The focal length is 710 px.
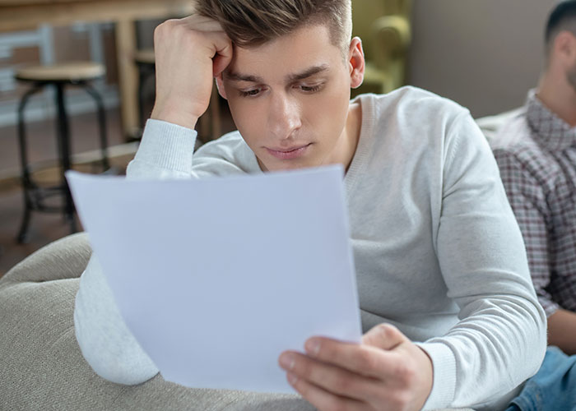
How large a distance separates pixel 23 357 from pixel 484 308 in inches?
27.2

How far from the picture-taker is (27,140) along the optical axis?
5.25 m

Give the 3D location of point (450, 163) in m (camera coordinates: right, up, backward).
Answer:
(0.26, 0.07, -1.15)

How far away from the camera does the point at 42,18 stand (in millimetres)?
3393

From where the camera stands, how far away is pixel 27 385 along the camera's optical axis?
1.05m

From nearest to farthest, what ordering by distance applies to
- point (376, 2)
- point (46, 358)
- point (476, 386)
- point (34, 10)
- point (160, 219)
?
point (160, 219) < point (476, 386) < point (46, 358) < point (34, 10) < point (376, 2)

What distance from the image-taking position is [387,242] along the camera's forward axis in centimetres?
117

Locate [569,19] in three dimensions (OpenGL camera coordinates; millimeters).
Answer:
(797, 529, -2012)

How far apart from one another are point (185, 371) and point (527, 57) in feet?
13.9

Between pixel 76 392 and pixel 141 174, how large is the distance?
335mm

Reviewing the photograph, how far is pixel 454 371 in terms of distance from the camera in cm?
84

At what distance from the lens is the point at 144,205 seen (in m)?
0.66

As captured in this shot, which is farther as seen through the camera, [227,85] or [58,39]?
[58,39]

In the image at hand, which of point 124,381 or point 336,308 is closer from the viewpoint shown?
point 336,308

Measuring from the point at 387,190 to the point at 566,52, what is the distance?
1.07m

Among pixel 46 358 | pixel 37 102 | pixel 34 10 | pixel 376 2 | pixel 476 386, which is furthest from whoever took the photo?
pixel 37 102

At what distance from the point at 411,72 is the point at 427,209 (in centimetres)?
427

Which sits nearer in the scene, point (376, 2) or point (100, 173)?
point (100, 173)

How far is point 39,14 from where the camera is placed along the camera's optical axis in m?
3.38

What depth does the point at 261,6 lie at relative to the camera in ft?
3.38

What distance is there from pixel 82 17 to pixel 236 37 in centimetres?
281

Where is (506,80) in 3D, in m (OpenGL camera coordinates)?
(1.43, 0.82, -4.64)

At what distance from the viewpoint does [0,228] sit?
358cm
